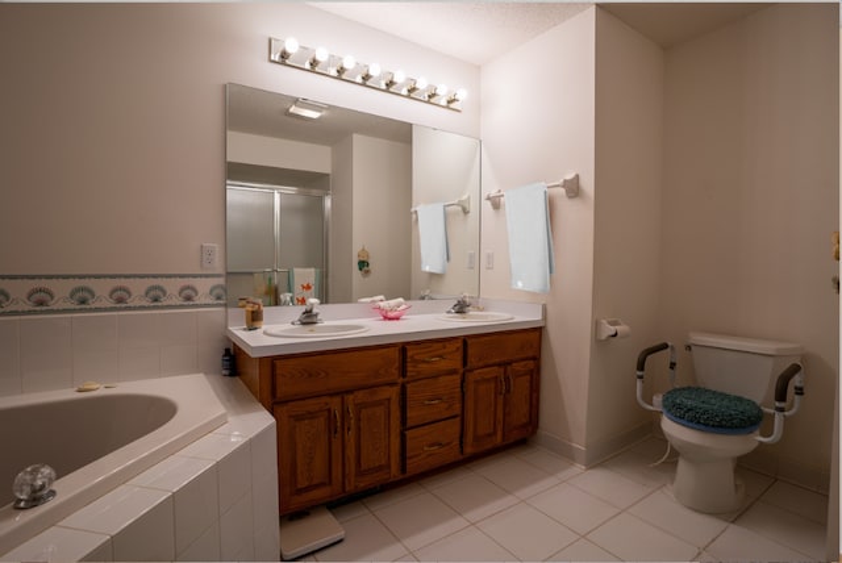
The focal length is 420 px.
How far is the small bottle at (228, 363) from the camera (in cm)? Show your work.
Edges: (228, 347), (229, 376)
True size: about 12.8 cm
Size in the image = sqrt((229 - 228)^2 + (376 - 347)^2) = 29 px
Depth = focal length * true size / size in the image = 420 * 12.8 / 29 = 185.4 cm
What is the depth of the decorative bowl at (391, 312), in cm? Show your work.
Edges: (374, 309), (409, 308)
True size: about 18.5 cm
Size in the image = sqrt((409 - 374)^2 + (309 - 308)^2) = 35 px
Depth = focal length * true size / size in the image = 420 * 18.5 / 35 = 222.0 cm
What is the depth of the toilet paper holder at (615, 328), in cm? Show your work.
Edges: (596, 329), (630, 329)
True size: about 17.0 cm
Size in the image = 630 - 596 = 34 px
Depth = focal length * true size / size in the image = 420 * 17.0 / 34 = 210.0 cm
